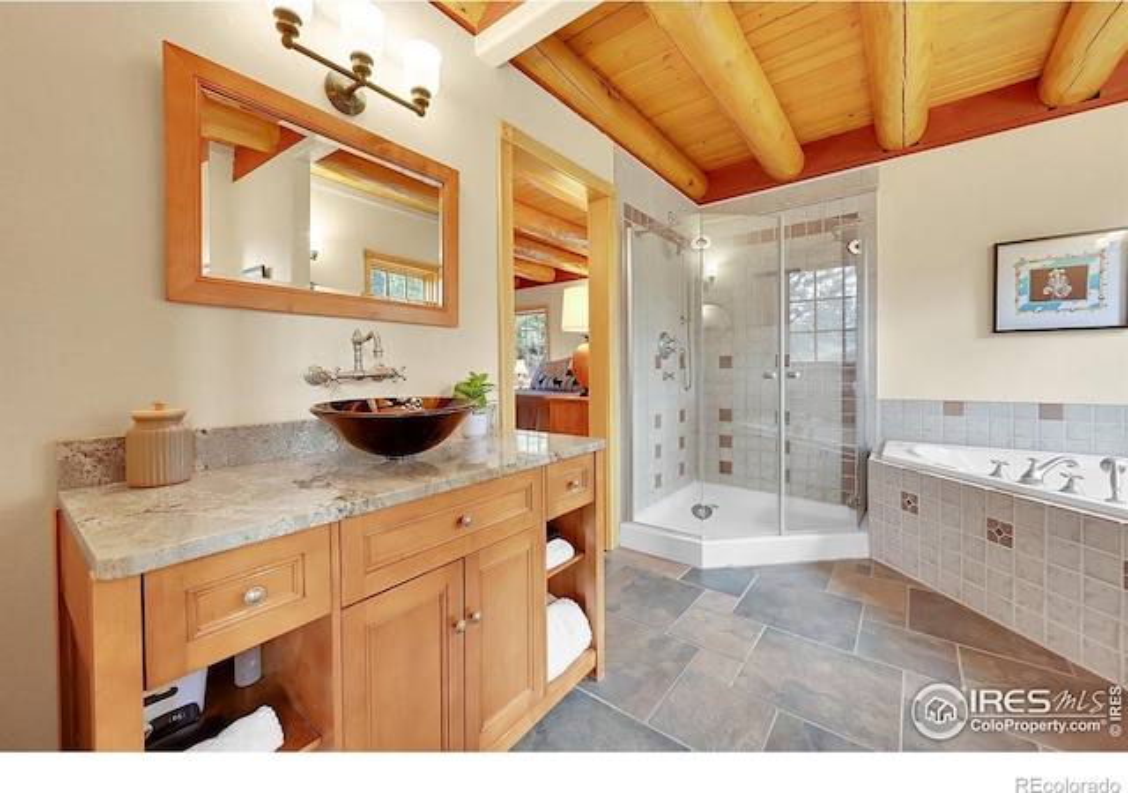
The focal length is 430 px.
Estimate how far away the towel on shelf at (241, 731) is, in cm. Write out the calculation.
Opposite edges: (189, 748), (280, 748)
Actual size ≈ 17.4 cm
Size in the image = 280 - 189 = 91 px
Depth = focal length * actual size / size in the image = 430 * 17.4 / 91 = 82.2 cm
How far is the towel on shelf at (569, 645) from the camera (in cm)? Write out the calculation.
Opposite edges: (551, 599), (552, 681)
Actual size ≈ 27.9 cm
Size in the image = sqrt((552 - 551)^2 + (681 - 599)^2) = 82 px
Depth = focal length * actual size / size in the image = 430 * 27.9 / 82 = 146.3 cm
